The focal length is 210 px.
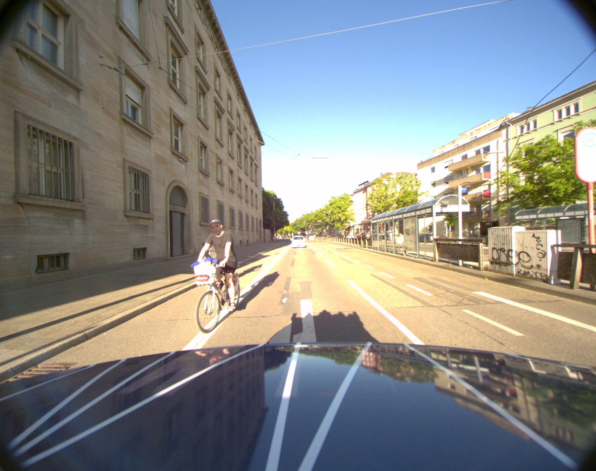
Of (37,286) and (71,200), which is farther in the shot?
(71,200)

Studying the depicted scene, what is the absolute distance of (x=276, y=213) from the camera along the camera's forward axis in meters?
53.9

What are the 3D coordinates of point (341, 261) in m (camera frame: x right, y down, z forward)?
(2.53, 1.41, 12.63)

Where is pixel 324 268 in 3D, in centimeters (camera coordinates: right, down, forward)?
(126, 149, 1036)

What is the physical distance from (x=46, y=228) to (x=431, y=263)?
46.4 ft

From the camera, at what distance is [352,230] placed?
72269mm

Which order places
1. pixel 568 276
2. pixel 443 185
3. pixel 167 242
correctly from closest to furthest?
pixel 568 276 → pixel 167 242 → pixel 443 185

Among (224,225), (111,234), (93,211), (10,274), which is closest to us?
(10,274)

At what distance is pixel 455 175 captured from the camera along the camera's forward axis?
35296 millimetres

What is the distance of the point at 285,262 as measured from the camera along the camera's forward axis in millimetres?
12832

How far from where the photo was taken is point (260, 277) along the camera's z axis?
27.6 ft

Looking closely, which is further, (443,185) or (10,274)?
(443,185)

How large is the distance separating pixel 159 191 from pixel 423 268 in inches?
536

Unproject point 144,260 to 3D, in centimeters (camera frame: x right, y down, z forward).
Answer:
(-741, 106, 1000)

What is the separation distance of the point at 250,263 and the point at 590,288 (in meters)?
12.7

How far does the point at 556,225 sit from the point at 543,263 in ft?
47.6

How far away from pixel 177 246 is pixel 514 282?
15.5 metres

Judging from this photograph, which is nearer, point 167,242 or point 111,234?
point 111,234

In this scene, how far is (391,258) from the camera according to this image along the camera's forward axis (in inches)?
506

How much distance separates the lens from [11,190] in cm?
541

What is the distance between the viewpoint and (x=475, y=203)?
106 ft

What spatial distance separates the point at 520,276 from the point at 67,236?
13697mm

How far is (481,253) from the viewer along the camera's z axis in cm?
689
